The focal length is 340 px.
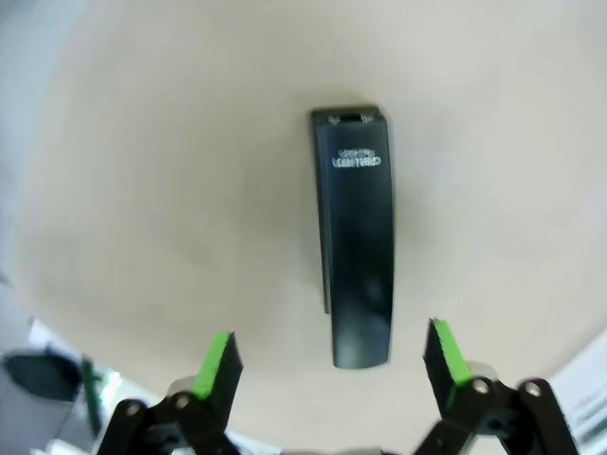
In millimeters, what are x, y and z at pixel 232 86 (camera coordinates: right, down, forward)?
(-35, -73, 144)

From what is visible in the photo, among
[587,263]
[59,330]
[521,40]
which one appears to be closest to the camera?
[521,40]

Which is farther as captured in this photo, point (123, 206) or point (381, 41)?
point (123, 206)

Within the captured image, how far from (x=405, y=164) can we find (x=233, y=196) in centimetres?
8.8

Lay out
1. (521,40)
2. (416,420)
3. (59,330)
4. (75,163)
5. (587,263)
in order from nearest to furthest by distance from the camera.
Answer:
(521,40)
(75,163)
(587,263)
(59,330)
(416,420)

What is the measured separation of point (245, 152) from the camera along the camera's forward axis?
0.160 metres

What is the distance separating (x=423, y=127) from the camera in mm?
153

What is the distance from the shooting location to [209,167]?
0.537ft

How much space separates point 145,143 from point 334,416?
260 mm

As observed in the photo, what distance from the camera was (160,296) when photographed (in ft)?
0.678

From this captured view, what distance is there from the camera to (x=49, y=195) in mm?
168

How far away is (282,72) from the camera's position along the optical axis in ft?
0.462

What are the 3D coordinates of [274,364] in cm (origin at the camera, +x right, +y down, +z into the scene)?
(-2.6, 8.7, 24.0)

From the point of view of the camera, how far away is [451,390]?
96 mm

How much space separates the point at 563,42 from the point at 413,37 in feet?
0.296

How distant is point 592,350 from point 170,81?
40.3cm

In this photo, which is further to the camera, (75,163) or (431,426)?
(431,426)

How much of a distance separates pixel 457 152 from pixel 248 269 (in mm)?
131

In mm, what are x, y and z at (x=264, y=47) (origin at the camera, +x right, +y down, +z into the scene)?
(-20, -88, 135)

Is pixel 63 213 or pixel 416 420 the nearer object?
pixel 63 213

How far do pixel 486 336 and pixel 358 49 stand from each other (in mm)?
212

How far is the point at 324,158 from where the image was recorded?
122mm

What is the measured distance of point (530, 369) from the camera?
255 mm
